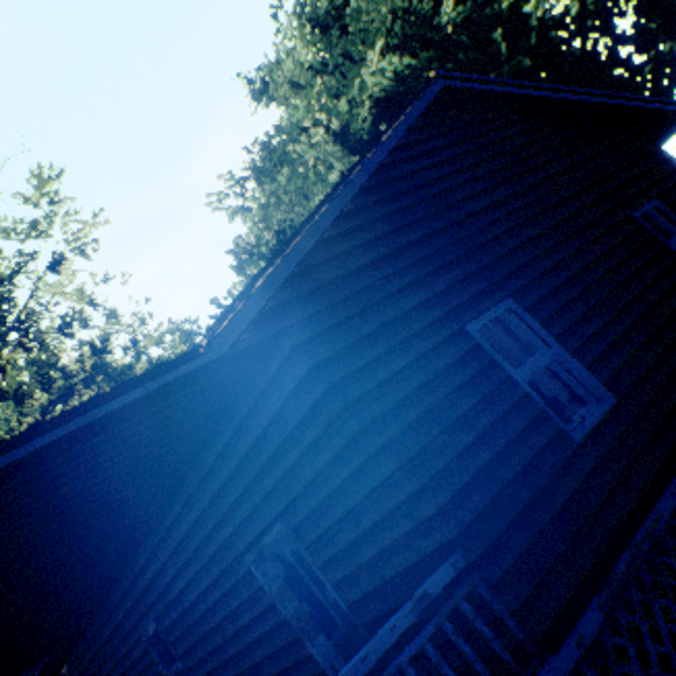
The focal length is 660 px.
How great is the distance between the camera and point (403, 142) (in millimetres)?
9451

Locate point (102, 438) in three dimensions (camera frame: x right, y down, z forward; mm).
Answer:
(-1903, 815, 5145)

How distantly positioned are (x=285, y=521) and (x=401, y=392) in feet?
6.81

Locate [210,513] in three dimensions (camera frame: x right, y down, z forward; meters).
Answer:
(-1.66, 2.24, 8.39)

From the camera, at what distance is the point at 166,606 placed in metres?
10.4

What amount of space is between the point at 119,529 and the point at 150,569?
245 cm

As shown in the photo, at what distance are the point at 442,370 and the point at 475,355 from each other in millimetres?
556

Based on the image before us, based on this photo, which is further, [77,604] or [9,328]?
[9,328]

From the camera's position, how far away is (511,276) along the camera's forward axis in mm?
8549

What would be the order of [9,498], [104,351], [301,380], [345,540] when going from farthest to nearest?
[104,351]
[345,540]
[301,380]
[9,498]

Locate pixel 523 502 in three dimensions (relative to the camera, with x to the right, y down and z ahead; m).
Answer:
(1.62, 1.48, 6.40)

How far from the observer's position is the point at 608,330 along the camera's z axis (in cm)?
874

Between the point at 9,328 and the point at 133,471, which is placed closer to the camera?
the point at 133,471

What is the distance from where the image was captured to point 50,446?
13.7 feet

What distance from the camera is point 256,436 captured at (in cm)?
713

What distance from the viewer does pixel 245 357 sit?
6.16 metres

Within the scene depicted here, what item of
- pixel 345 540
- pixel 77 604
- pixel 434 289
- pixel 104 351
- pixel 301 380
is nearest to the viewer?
pixel 301 380

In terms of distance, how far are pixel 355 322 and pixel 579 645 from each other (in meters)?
3.28

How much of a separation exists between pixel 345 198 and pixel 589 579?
421 centimetres

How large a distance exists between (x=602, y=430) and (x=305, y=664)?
437cm

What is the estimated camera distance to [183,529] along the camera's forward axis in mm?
9061

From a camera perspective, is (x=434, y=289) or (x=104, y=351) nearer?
(x=434, y=289)

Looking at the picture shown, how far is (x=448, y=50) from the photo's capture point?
29994 mm
